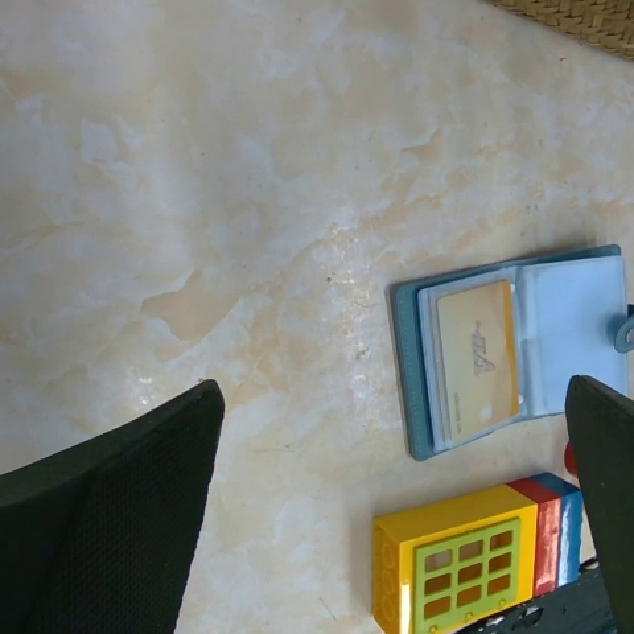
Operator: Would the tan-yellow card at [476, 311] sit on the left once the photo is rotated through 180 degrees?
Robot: yes
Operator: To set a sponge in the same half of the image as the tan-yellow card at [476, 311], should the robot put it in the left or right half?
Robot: right
